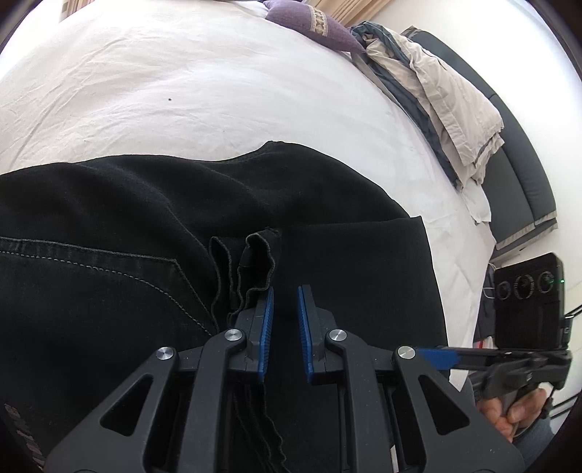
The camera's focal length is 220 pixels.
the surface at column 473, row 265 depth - 57.4 centimetres
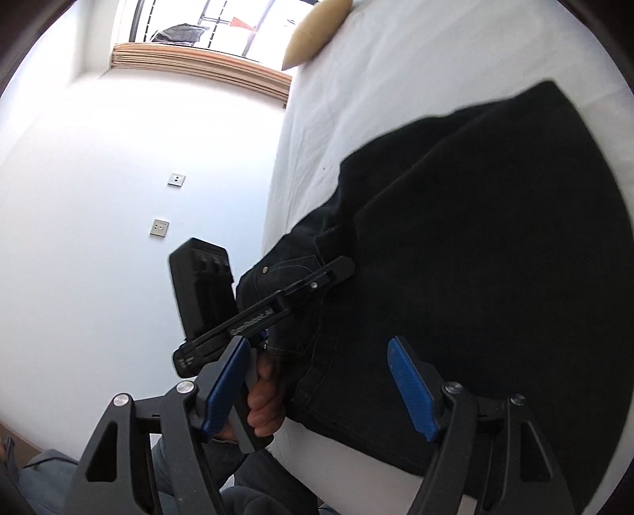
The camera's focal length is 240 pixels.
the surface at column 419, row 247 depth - 14.8 centimetres
